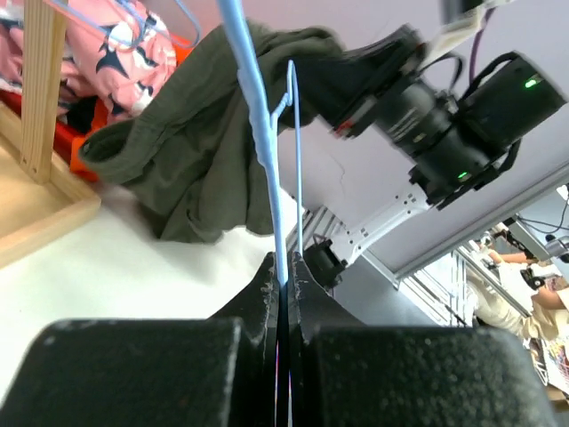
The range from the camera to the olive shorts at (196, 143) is 18.8 inches.
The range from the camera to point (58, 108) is 23.2 inches.
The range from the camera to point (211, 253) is 26.4 inches.
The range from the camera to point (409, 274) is 36.8 inches.
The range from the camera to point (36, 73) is 17.2 inches.
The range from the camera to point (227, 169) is 18.6 inches.
